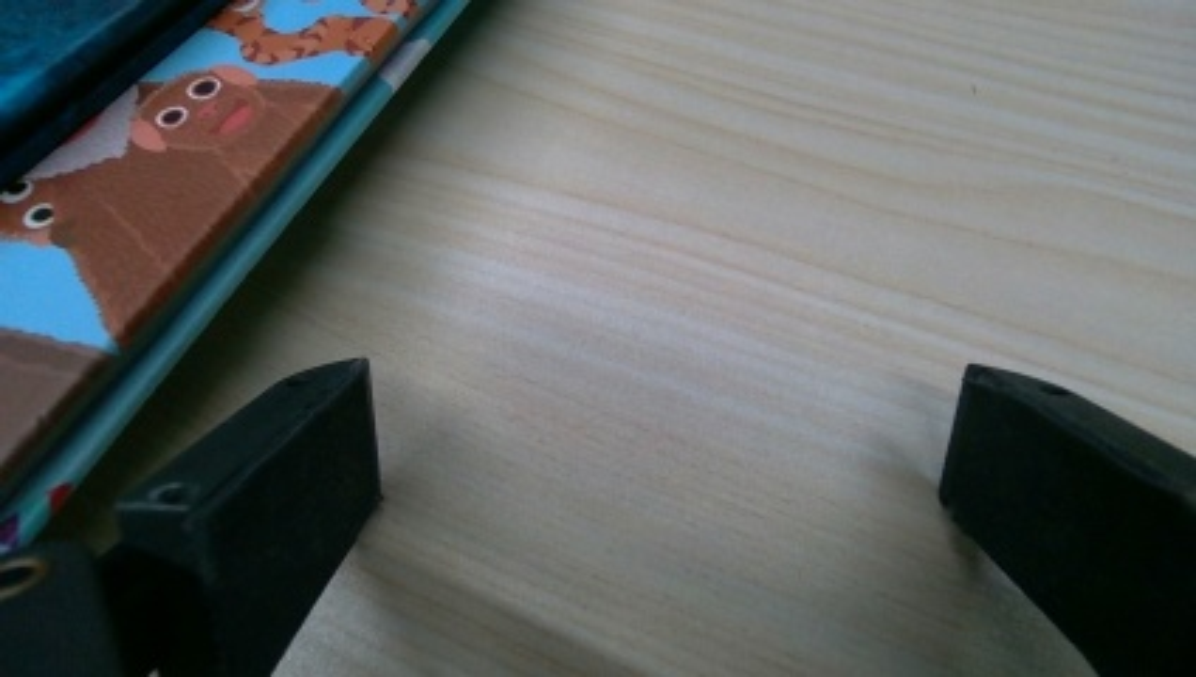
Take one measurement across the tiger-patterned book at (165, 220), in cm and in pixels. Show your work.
Physical span ≈ 3.3 cm
Edge pixels: (68, 141), (239, 280)
Span in the image = √((239 − 68)² + (280 − 141)²) = 220 px
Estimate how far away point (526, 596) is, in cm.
9.0
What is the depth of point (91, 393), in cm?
7.3
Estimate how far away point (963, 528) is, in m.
0.094
